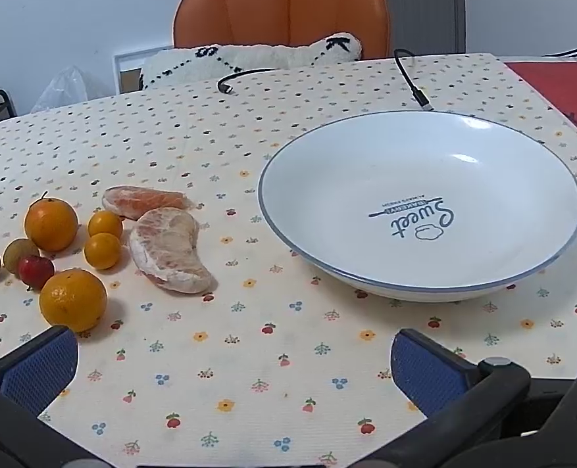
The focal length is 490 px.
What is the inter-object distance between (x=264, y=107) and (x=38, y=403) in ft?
1.495

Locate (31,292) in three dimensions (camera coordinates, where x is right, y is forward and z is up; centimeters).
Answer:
(-17.3, 30.0, -4.1)

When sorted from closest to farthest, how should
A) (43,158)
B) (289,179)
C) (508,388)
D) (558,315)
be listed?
(508,388) < (558,315) < (289,179) < (43,158)

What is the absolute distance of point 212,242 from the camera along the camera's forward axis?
1.072 feet

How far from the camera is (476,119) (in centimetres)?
35.2

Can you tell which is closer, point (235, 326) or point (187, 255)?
point (235, 326)

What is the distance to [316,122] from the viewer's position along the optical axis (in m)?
0.470

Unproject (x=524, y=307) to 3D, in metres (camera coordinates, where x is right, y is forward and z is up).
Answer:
(0.132, 0.249, -0.042)

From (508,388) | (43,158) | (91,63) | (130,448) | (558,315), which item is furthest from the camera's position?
(91,63)

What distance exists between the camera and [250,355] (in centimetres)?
24.6

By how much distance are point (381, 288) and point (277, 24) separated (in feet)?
2.951

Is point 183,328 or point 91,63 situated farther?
point 91,63

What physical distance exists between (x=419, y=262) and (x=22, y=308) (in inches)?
9.94

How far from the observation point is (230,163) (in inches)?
16.28

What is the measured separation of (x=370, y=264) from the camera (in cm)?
28.5

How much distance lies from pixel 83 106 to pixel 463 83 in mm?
488

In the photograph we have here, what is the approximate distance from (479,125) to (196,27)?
2.625 ft

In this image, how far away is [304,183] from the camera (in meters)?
0.337

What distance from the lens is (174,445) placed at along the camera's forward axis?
0.204 metres

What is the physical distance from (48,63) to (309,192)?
1785 mm

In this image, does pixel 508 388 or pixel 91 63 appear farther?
pixel 91 63

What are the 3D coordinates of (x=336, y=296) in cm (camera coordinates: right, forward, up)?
(2.7, 27.6, -3.5)

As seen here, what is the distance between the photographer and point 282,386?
229 mm
